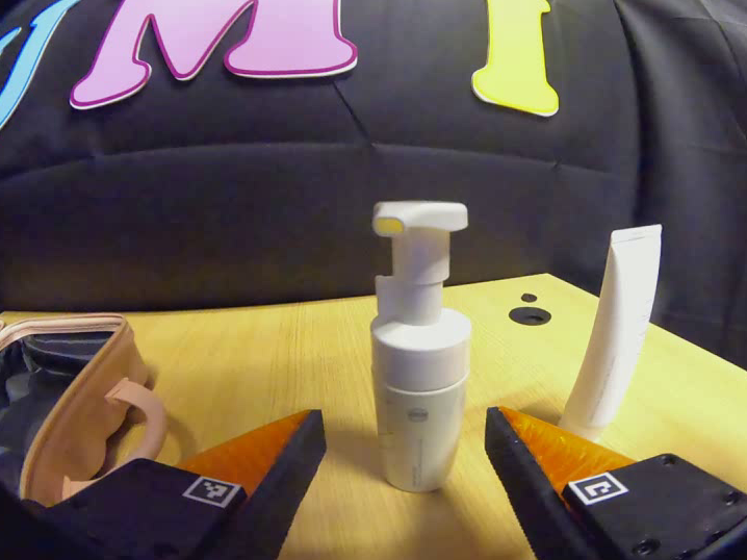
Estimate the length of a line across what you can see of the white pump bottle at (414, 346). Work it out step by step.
Actual span: about 3.6 cm
Opposite edges: (372, 346), (468, 346)
Span in pixels = 468 - 372 = 96 px
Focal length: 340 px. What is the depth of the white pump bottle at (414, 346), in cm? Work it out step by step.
Depth = focal length * actual span / span in pixels = 340 * 3.6 / 96 = 12.8 cm
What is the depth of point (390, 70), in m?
0.323
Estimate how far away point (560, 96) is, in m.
0.409
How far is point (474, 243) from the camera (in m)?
0.469
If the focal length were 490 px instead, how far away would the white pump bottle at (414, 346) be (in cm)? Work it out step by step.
Depth = focal length * actual span / span in pixels = 490 * 3.6 / 96 = 18.4 cm
